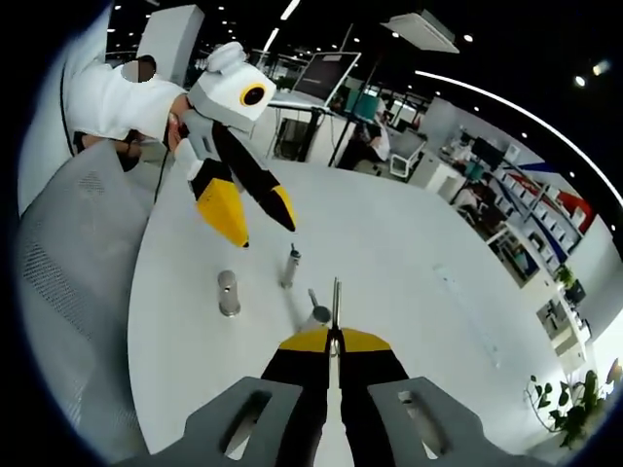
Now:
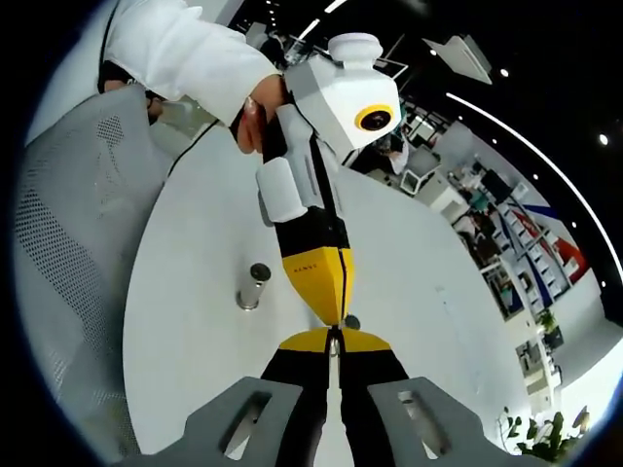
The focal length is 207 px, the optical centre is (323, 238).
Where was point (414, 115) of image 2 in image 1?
[392, 100]
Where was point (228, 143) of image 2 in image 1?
hidden
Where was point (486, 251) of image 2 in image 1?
[491, 219]
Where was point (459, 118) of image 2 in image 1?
[437, 93]
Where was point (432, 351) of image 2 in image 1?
[436, 332]
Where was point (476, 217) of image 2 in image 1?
[475, 188]
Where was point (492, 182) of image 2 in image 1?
[482, 150]
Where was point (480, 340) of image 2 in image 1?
[493, 311]
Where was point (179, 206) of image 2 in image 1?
[163, 235]
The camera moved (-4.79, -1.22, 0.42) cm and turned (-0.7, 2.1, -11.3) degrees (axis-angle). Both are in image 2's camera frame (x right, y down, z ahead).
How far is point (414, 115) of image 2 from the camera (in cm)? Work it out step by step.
Match in image 1: (392, 100)
Lens distortion: too large to triangulate
Estimated depth ≈ 431.9 cm
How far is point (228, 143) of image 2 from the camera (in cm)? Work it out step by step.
Match in image 1: hidden, so can't triangulate
Estimated depth ≈ 39.6 cm
